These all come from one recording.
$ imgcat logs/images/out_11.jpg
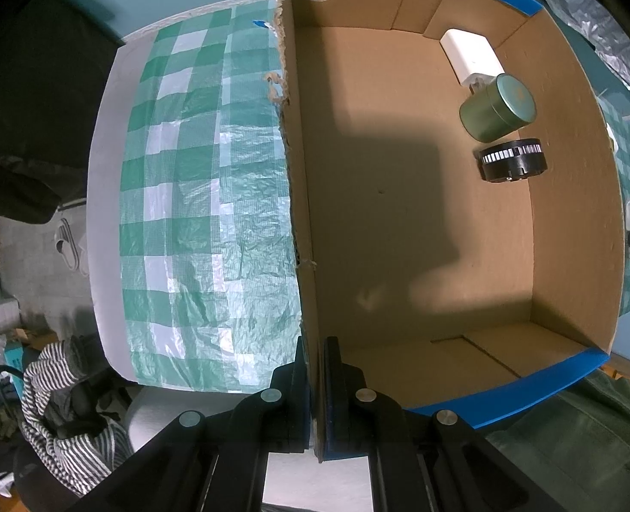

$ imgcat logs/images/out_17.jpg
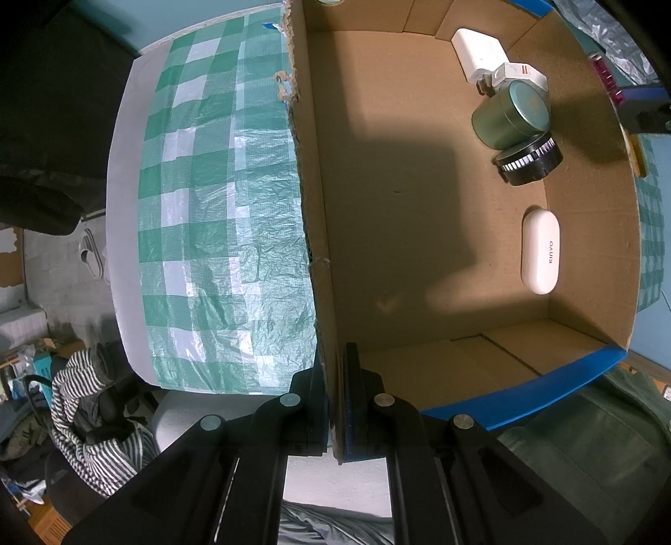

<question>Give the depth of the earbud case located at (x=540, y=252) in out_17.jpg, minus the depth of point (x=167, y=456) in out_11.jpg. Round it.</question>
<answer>12 cm</answer>
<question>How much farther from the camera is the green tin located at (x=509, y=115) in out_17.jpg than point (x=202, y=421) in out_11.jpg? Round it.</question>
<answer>6 cm</answer>
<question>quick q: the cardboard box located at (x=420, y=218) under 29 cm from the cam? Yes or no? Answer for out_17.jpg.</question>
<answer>yes</answer>
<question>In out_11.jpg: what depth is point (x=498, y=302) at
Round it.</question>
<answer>20 cm</answer>
